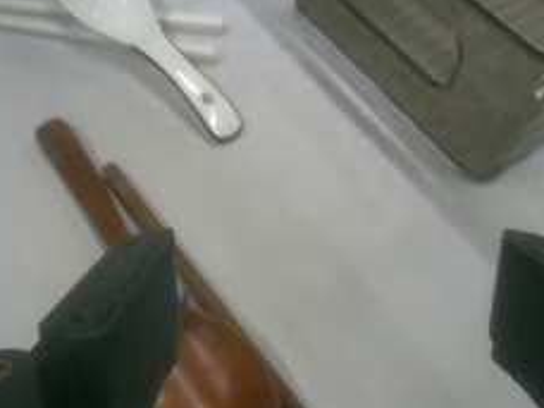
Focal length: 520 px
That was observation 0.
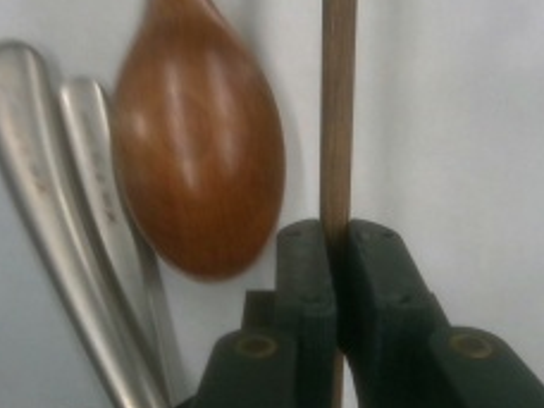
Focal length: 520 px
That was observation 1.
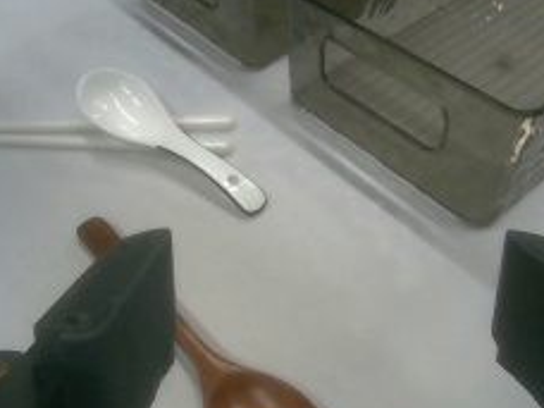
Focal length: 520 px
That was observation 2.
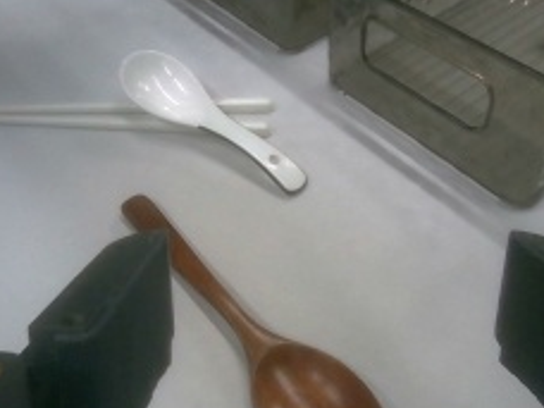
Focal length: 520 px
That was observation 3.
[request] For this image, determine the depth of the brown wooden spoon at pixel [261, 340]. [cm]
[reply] 21.4cm
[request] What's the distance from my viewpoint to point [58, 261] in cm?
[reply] 26.5cm
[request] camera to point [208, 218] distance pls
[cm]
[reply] 27.4cm
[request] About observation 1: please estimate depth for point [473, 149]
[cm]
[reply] 15.1cm
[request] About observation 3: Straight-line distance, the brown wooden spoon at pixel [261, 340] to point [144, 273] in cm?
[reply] 14.0cm
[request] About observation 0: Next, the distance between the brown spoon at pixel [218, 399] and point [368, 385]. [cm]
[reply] 6.0cm
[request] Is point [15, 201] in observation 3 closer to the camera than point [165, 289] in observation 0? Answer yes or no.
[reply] No
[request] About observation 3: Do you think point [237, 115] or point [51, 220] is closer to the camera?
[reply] Point [51, 220]
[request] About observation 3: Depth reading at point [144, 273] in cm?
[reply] 8.3cm
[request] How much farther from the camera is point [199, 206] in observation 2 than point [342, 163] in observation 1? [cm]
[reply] 19.5cm
